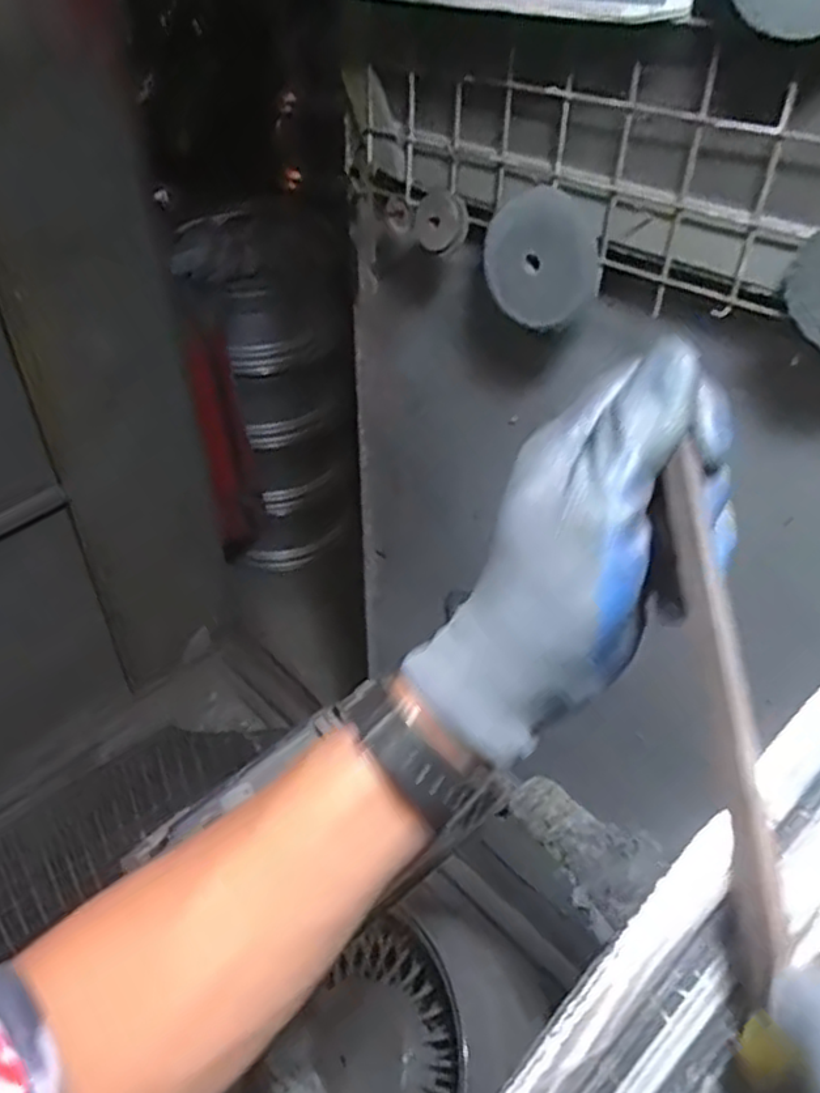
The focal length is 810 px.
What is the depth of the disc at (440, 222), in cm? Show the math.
Opposite edges: (439, 188), (439, 255)
Physical size ~ 6.0 cm
Size in pixels = 255 - 188 = 67 px
Distance = focal length * physical size / size in pixels = 810 * 6.0 / 67 = 72.5 cm
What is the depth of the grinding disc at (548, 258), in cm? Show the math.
Opposite edges: (541, 185), (541, 331)
Physical size ~ 12.0 cm
Size in pixels = 331 - 185 = 146 px
Distance = focal length * physical size / size in pixels = 810 * 12.0 / 146 = 66.6 cm
